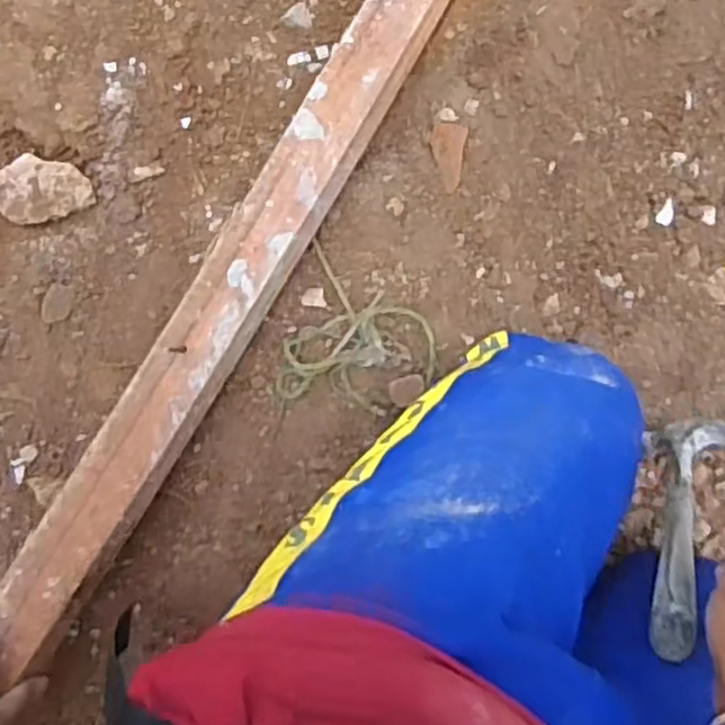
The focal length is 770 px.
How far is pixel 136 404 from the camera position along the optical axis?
0.650 m

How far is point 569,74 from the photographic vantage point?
2.490 ft

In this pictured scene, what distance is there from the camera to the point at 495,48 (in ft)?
2.345

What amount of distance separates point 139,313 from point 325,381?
17.7 centimetres

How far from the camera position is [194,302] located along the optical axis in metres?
0.641

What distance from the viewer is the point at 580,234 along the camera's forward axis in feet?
2.678

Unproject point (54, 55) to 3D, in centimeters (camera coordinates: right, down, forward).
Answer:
(-25.9, -25.6, 59.7)

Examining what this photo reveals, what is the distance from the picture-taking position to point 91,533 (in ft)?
2.155

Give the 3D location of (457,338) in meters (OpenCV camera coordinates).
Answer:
(0.088, -0.030, 0.750)

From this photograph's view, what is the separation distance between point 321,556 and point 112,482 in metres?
0.199

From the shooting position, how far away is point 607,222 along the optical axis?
2.733ft

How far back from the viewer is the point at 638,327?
2.862 ft

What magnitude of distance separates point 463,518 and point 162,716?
21.7 cm

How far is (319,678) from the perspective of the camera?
47.1 cm

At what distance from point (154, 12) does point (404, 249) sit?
30.7 cm

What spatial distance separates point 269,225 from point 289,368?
13.9 centimetres

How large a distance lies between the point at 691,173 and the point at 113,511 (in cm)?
70.6

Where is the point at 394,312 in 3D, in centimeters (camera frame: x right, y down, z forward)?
(2.8, -5.2, 71.1)
